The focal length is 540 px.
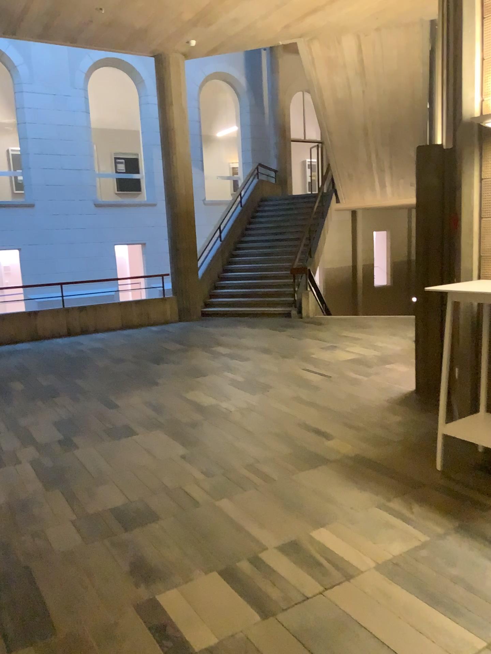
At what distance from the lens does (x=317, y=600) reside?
229 centimetres

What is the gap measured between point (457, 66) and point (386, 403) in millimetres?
2721

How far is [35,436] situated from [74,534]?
1.67 meters

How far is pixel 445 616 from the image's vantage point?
218 centimetres

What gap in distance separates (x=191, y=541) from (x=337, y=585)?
30.9 inches

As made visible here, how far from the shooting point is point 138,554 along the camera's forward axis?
269cm

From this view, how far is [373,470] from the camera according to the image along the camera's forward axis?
353 cm

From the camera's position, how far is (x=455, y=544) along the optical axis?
8.73ft

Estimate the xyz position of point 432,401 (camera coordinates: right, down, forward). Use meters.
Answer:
(1.65, 0.71, 4.77)

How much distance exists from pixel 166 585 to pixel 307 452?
1647mm

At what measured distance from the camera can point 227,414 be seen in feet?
15.5

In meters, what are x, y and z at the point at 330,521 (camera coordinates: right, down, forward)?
(0.46, 1.09, 2.93)

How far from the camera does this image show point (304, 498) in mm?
3197

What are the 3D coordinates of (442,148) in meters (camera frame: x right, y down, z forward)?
(1.52, -1.32, 4.17)

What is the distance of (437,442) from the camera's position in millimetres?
3488

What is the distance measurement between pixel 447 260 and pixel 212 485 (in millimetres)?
2688

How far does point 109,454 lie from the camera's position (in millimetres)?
3945

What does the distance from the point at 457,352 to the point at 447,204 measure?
128 cm
